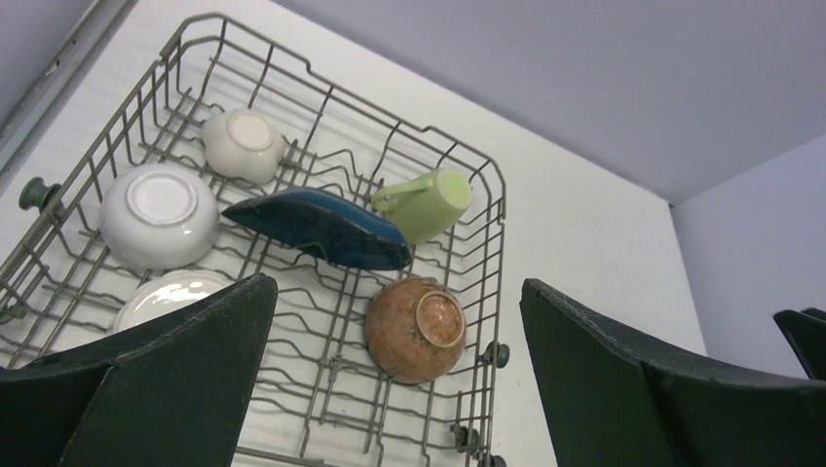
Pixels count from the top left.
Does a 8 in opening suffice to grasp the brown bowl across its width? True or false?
True

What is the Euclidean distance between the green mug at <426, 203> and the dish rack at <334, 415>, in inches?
10.4

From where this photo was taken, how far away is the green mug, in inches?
20.4

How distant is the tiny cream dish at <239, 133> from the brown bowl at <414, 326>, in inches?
11.7

